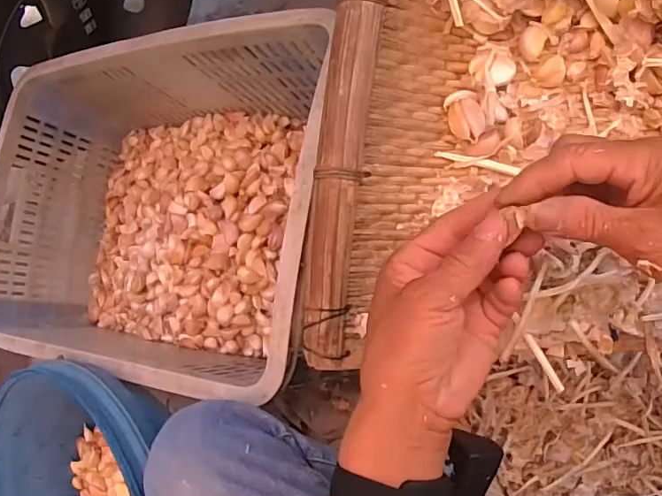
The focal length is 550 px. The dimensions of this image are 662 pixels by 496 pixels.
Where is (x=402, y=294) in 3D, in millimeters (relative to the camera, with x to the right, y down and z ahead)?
(34, 22, 259)

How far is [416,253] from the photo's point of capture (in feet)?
0.925

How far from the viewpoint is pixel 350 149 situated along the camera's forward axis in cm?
38.1

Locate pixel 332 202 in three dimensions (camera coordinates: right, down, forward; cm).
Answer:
(0.1, -3.2, 38.3)

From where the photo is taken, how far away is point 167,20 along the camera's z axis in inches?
36.74

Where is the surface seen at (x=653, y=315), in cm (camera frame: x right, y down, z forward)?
(22.3, 4.3, 32.9)

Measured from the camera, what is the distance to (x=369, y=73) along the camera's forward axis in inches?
15.12

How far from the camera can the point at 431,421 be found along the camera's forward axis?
248mm

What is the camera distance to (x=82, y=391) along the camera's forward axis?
46.6cm

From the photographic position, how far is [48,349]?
0.593 metres

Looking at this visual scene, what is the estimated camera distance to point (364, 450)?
0.249 meters

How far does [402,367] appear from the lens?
24.4 centimetres
